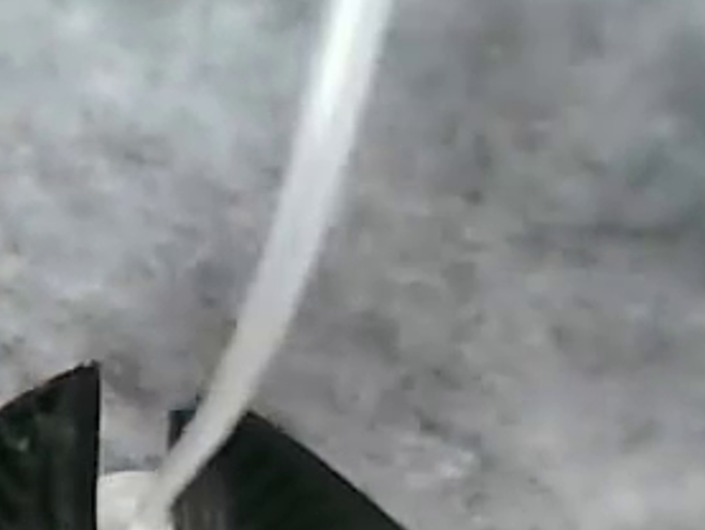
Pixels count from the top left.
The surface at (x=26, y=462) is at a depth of 4.4 inches.
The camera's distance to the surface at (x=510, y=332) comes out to 3.9 inches.
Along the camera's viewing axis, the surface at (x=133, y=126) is 3.5 inches out.
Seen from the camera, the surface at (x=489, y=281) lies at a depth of 3.7 inches.
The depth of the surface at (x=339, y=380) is 4.4 inches.
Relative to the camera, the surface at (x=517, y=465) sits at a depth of 4.6 inches.
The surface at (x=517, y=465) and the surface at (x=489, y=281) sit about 1.1 inches from each other.
